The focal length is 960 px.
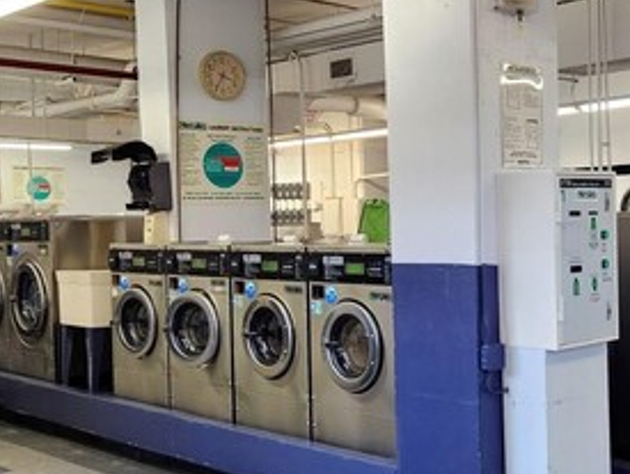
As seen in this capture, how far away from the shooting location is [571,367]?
13.2 ft

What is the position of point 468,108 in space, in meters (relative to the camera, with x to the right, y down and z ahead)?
(0.65, -0.54, 4.00)

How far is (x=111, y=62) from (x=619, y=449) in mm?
8806

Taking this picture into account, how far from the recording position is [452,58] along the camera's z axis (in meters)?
4.06

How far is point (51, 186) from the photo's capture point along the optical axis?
17192mm

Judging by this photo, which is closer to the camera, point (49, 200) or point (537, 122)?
point (537, 122)

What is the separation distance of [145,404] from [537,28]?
369 cm

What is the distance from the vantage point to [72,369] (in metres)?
7.44

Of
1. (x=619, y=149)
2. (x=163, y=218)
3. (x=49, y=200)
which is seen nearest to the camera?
(x=163, y=218)

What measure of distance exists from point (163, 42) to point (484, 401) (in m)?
4.23

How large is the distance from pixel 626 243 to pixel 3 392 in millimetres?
5165

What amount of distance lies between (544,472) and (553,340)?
1.88 ft

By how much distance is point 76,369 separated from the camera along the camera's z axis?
742 centimetres

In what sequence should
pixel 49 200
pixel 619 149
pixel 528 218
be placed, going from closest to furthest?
1. pixel 528 218
2. pixel 619 149
3. pixel 49 200

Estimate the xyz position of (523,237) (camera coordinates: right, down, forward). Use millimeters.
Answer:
(870, -1, 3936)

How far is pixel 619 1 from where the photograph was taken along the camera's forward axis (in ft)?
23.4

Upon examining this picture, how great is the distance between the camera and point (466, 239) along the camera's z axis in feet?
13.3

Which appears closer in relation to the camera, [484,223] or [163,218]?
[484,223]

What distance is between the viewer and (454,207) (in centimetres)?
409

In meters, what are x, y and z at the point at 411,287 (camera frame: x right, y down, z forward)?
(0.44, 0.23, 4.31)

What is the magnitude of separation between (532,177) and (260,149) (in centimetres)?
410

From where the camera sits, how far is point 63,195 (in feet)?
57.0
